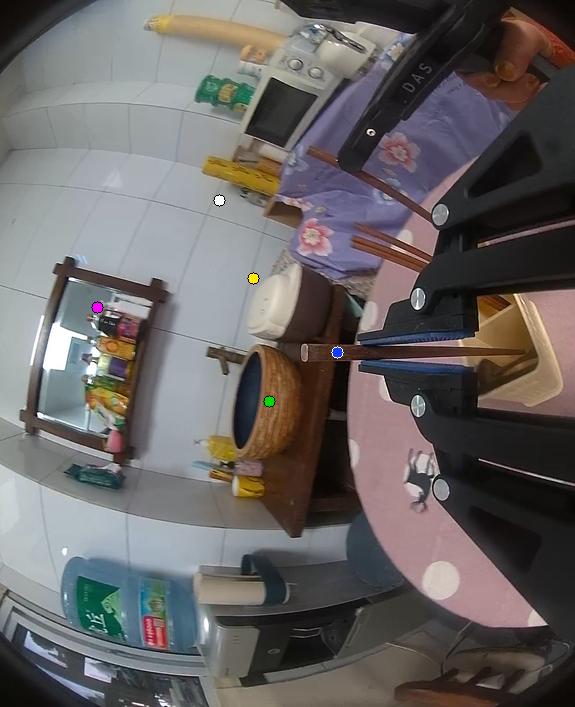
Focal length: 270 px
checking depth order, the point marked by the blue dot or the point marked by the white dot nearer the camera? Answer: The point marked by the blue dot
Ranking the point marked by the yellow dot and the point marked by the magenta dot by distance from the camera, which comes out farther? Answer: The point marked by the yellow dot
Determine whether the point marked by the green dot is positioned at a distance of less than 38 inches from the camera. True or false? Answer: True
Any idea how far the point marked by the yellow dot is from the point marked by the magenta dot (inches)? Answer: 28.5 inches
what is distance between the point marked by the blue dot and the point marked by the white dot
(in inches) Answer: 53.7 inches
